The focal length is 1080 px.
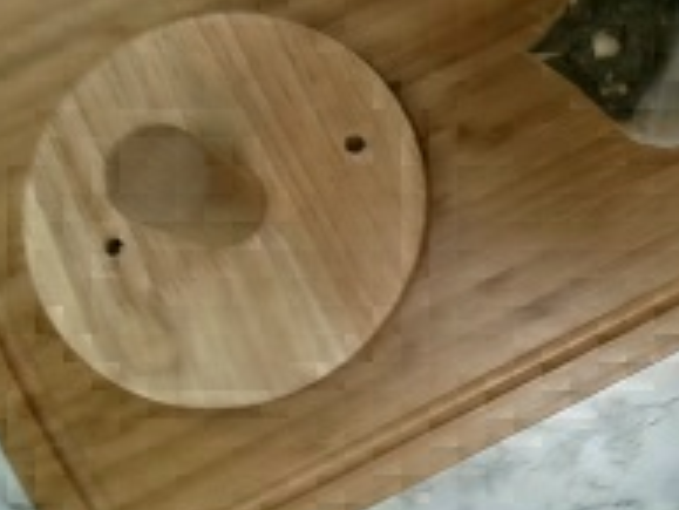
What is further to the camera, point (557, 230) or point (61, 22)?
point (61, 22)

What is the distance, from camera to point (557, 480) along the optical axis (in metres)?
0.406

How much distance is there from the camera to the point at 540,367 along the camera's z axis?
1.306 ft

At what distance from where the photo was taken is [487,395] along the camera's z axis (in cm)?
40.2

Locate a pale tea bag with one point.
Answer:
[656,65]

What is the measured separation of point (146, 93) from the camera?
0.405 meters

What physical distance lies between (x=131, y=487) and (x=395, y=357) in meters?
0.108

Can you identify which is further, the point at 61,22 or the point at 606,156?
the point at 61,22

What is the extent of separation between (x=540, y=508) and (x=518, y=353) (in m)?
0.059

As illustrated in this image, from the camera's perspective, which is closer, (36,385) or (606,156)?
(606,156)

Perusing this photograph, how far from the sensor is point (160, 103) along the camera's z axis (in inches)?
15.89

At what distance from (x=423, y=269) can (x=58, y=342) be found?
0.458ft

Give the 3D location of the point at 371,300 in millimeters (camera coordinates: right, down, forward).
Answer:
(11, 16, 383)

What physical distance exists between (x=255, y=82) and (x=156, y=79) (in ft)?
0.118

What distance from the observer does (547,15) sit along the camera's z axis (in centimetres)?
40.4

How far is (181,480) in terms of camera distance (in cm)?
42.0

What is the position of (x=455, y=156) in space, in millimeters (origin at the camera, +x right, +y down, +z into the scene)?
(43, -37, 406)

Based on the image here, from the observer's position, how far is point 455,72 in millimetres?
409
